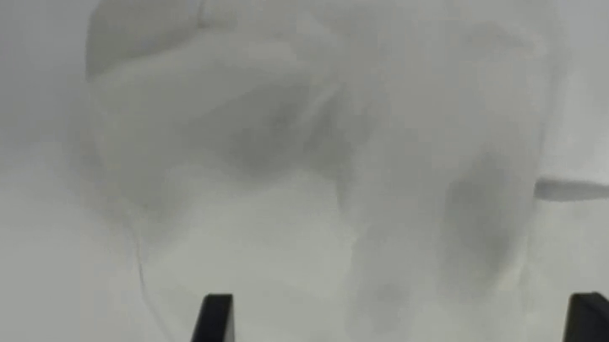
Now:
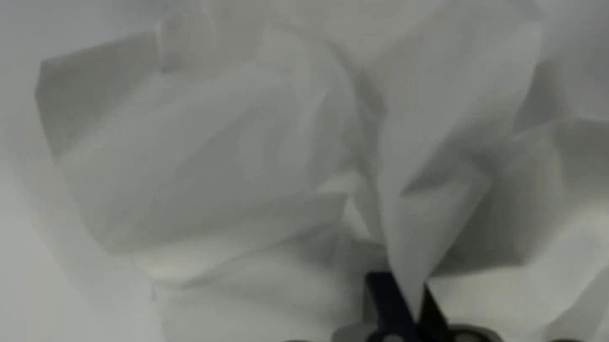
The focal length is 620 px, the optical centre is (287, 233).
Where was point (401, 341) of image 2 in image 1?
on the gripper
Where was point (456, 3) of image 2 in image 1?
out of view
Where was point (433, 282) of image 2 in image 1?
moved
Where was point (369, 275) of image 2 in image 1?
moved
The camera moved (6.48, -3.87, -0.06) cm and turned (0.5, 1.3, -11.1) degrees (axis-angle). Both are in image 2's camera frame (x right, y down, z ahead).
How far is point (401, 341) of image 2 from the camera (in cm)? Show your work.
In image 1: it moves with the camera, so can't triangulate
Estimated depth ≈ 12.8 cm
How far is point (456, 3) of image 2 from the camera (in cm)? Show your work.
In image 1: out of view, so can't triangulate
Estimated depth ≈ 14.1 cm
